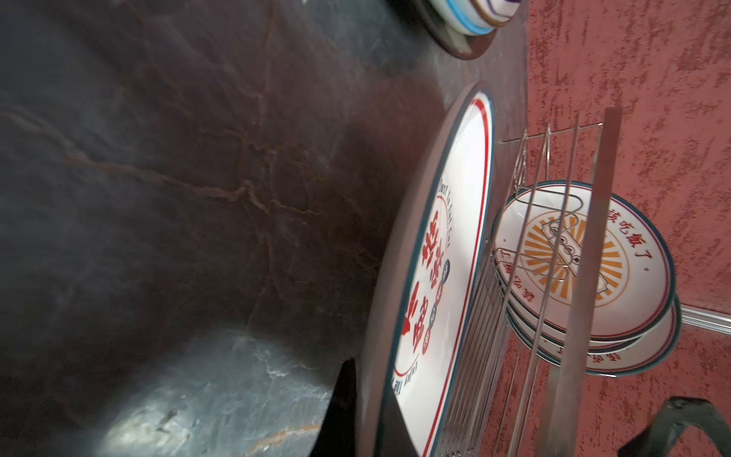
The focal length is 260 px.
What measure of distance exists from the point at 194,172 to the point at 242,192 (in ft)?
0.051

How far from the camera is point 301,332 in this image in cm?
12.1

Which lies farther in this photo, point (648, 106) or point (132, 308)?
point (648, 106)

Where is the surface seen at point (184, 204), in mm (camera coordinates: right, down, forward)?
(-54, -6, 77)

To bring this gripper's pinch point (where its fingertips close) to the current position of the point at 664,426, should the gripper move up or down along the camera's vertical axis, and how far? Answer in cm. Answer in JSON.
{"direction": "down", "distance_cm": 5.6}

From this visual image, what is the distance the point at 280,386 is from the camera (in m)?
0.116

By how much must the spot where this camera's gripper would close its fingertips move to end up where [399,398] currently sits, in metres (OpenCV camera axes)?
(0.022, 0.043, 0.057)

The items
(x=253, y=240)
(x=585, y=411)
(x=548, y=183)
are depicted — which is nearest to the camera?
(x=253, y=240)

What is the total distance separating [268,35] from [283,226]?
6.4cm

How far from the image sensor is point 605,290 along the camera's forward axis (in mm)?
286

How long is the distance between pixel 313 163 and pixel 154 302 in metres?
0.071

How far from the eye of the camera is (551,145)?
1.699 ft

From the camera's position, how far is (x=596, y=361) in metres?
0.330

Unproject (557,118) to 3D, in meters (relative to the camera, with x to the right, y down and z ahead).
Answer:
(0.362, -0.188, 0.475)

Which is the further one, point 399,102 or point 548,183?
point 548,183

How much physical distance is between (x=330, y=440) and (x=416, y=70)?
0.588 feet

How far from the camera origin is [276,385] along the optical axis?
11.5cm

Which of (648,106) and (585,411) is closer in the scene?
(648,106)

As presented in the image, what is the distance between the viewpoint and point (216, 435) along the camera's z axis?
0.096 metres

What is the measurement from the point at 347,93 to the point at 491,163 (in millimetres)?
109

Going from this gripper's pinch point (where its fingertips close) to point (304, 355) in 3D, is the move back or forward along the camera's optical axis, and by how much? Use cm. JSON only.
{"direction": "forward", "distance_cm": 3.1}

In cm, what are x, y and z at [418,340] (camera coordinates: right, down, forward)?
(3.5, 6.7, 16.3)

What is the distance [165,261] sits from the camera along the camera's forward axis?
0.076 meters

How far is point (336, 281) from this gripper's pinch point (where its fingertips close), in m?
0.049

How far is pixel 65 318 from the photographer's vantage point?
0.062m

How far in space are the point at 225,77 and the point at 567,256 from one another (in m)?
0.373

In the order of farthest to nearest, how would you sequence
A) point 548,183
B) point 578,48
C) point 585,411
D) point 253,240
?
point 585,411 > point 578,48 > point 548,183 > point 253,240
